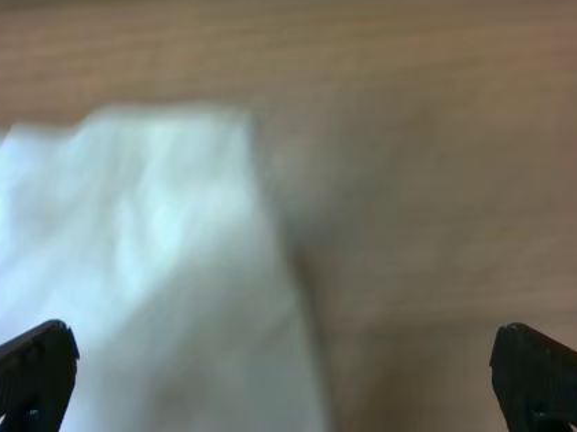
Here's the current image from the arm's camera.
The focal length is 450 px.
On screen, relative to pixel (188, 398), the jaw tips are higher.
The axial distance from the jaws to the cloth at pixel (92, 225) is 10.6 centimetres.
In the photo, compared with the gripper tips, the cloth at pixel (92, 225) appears higher.
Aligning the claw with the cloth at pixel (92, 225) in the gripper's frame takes 8.9 centimetres left and 3.2 centimetres down.
